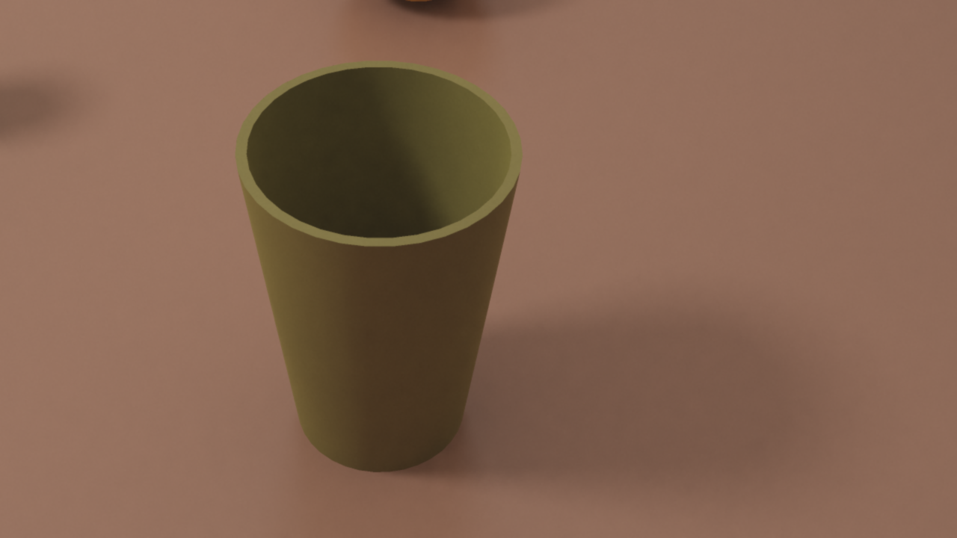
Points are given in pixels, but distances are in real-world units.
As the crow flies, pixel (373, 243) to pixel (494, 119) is 6.2 centimeters.
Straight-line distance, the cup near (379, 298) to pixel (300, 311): 2.7 centimeters.
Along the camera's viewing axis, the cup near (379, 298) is 35.6 centimeters out.
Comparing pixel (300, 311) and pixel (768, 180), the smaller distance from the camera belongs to pixel (300, 311).
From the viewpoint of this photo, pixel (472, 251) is 35.7 centimeters away.
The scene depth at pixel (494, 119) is 38.1 centimeters.
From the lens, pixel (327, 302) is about 36.1 centimeters away.
